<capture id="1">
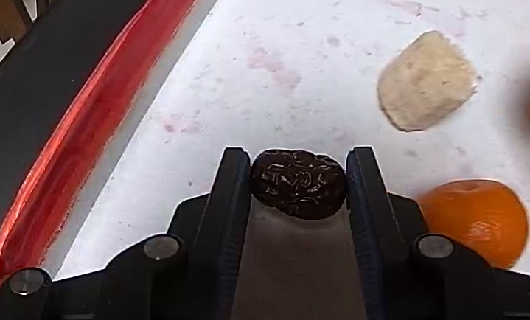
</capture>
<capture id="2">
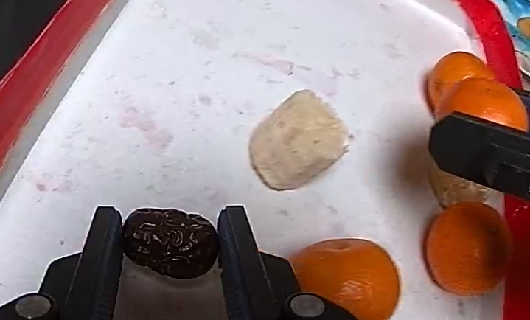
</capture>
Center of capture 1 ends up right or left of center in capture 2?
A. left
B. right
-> A
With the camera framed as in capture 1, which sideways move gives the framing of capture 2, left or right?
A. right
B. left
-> A
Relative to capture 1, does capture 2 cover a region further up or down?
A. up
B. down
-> A
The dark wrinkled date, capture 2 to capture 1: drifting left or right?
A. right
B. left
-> A
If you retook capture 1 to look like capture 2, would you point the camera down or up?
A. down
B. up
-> B
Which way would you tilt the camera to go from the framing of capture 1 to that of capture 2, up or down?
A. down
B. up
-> B
